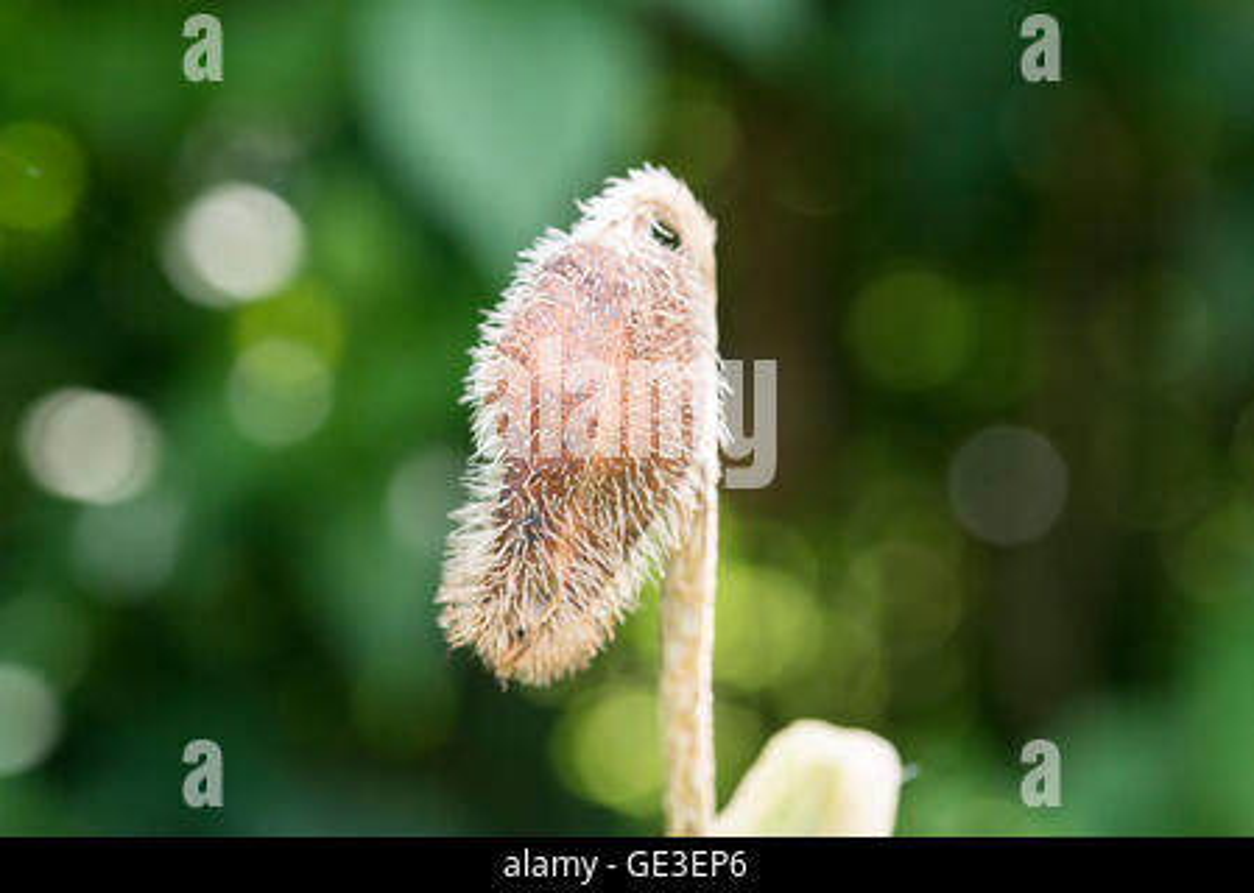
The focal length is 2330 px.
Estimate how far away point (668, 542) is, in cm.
13.5
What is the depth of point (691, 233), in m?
0.14
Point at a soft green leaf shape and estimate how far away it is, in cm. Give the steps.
Pixel: (816, 785)
Endpoints: (719, 816), (900, 768)
Size in pixels = √((900 - 719)² + (816 - 768)²) = 187 px
Physical size ≈ 1.1 cm
Distance from the camera = focal length × physical size / size in pixels = 2330 × 1.1 / 187 = 13.7 cm
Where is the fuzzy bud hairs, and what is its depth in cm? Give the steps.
Pixel: (587, 428)
Endpoints: (509, 679), (660, 171)
Size in pixels = √((660 - 509)² + (679 - 171)²) = 530 px
Physical size ≈ 3.1 cm
Distance from the camera = focal length × physical size / size in pixels = 2330 × 3.1 / 530 = 13.6 cm
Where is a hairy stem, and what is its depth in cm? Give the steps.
Pixel: (691, 673)
Endpoints: (685, 835), (710, 486)
Size in pixels = √((710 - 685)² + (835 - 486)²) = 350 px
Physical size ≈ 1.9 cm
Distance from the camera = focal length × physical size / size in pixels = 2330 × 1.9 / 350 = 12.6 cm
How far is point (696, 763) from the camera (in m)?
0.13
